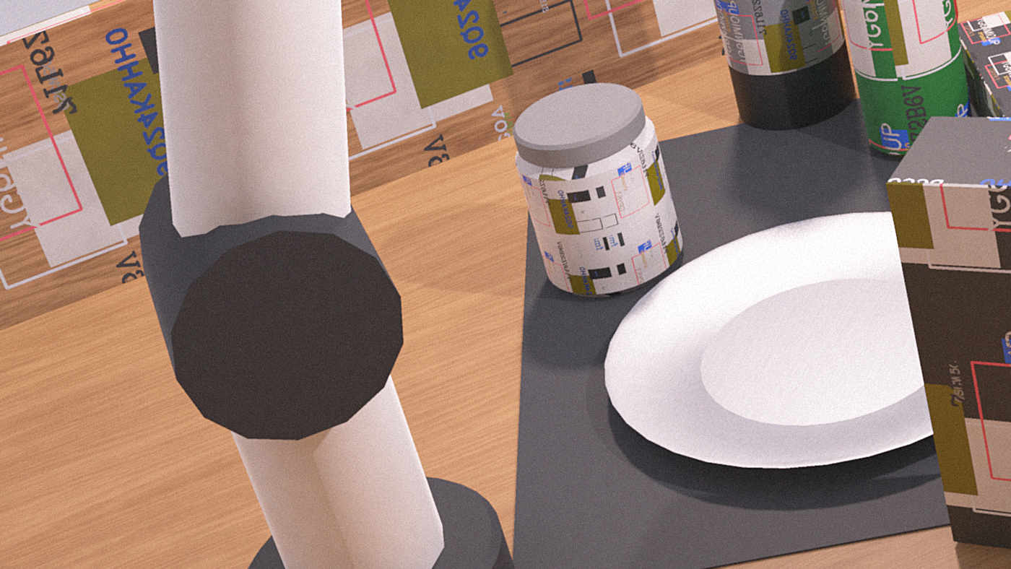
The estimated width of the jar at 596,190 is 0.080 m.
The object referred to as the jar at 596,190 is roughly 0.123 m long.
The estimated depth of the plate at 777,349 from the camera is 1.105 m.
In the real scene, the plate at 777,349 and the jar at 596,190 are separated by 0.139 m, point to point.
